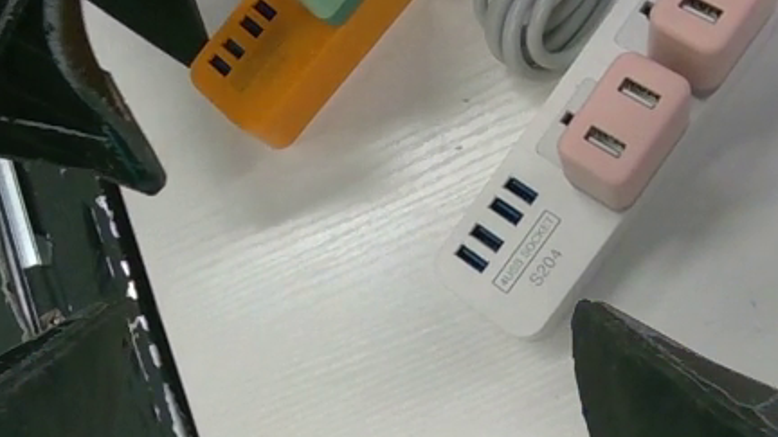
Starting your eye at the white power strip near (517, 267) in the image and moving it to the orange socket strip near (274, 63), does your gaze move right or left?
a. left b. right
a
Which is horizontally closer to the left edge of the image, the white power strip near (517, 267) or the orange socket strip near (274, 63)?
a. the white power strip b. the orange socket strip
b
